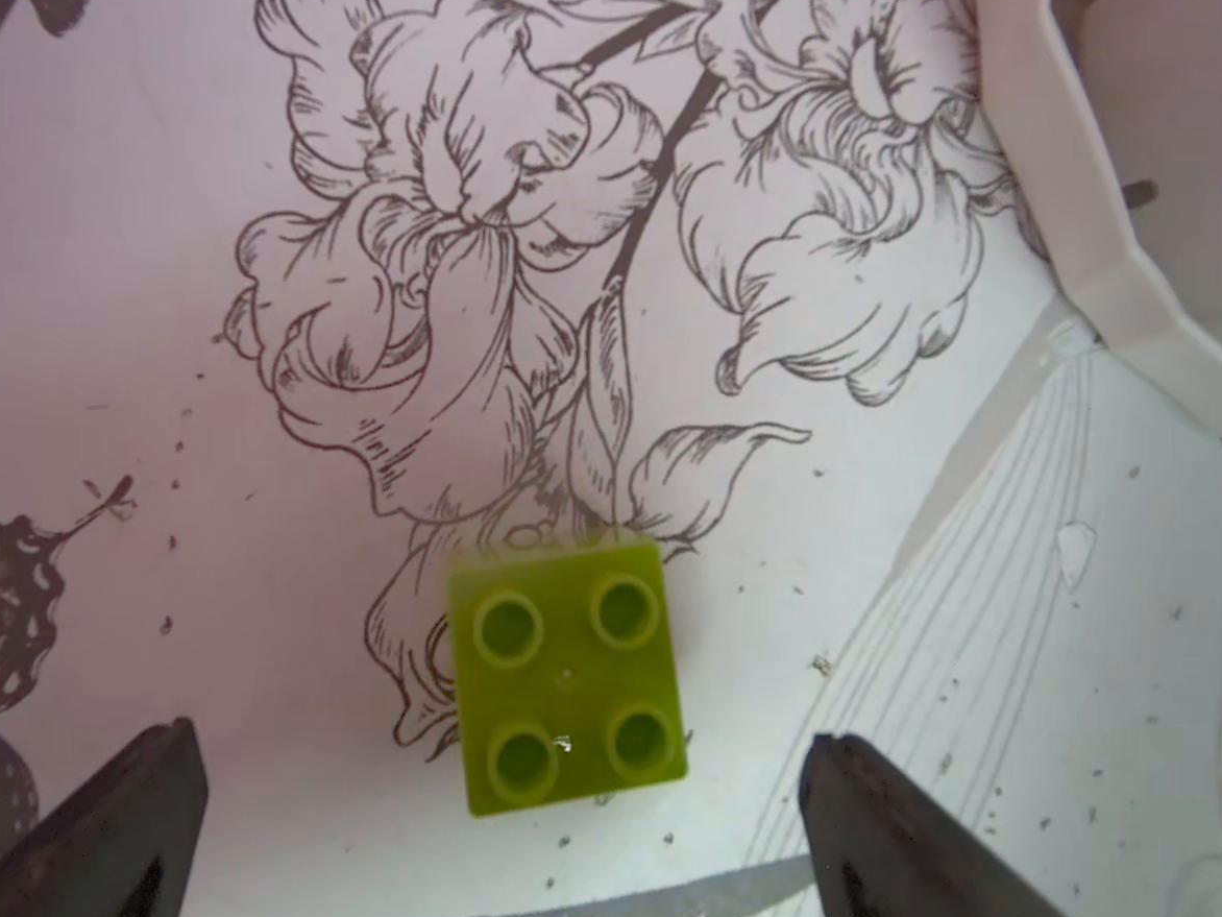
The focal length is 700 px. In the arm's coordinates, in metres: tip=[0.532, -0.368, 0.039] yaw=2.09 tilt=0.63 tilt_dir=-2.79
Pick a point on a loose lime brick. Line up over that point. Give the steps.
Loose lime brick: pixel (567, 674)
Going straight down, the gripper lands at: (509, 772)
Error right in the image ≈ 0.008 m
Error up in the image ≈ 0.012 m
Image right, in the arm's axes = (cos(yaw), sin(yaw)) = (cos(2.09), sin(2.09)) = (-0.496, 0.868)
Image up, in the arm's axes = (-sin(yaw), cos(yaw)) = (-0.868, -0.496)
Move = error right × image right + error up × image up = 0.008 × (-0.496, 0.868) + 0.012 × (-0.868, -0.496) = (-0.014, 0.001) m
New position = tip + move = (0.532, -0.368) + (-0.014, 0.001) = (0.518, -0.367) m
Length of the move = √((-0.014)² + 0.001²) = 0.014 m
Lined up before moving (within 0.02 m)? 0.014 < 0.02, so yes
